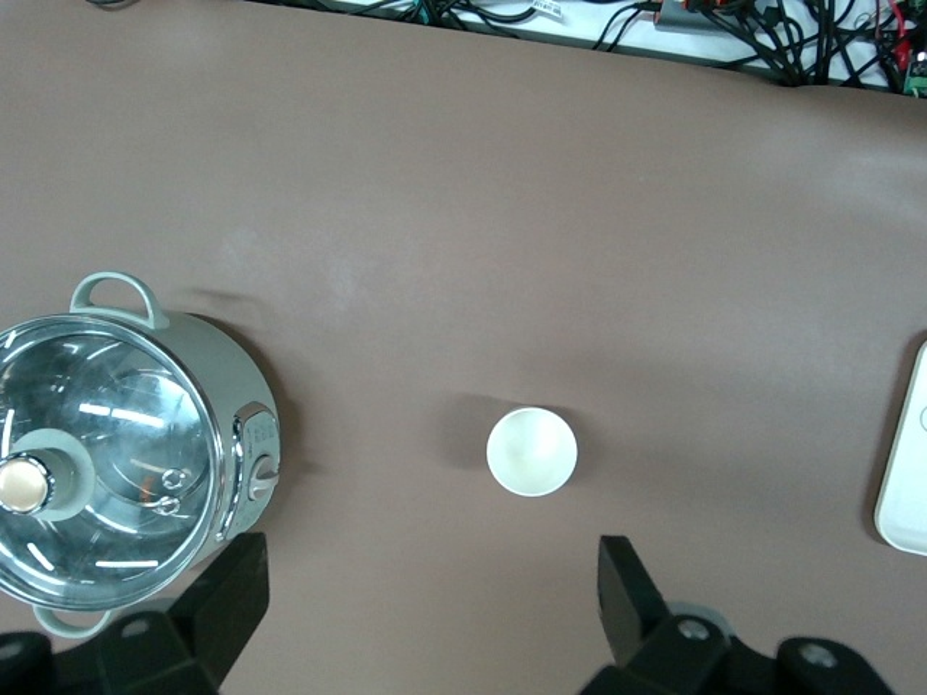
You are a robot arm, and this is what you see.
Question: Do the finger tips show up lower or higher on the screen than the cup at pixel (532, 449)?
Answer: lower

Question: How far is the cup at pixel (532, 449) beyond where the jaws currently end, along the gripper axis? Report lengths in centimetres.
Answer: 32.7

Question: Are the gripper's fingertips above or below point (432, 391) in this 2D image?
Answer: below

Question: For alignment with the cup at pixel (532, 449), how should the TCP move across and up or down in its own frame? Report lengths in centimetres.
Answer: 6.6 to the right and 5.1 down

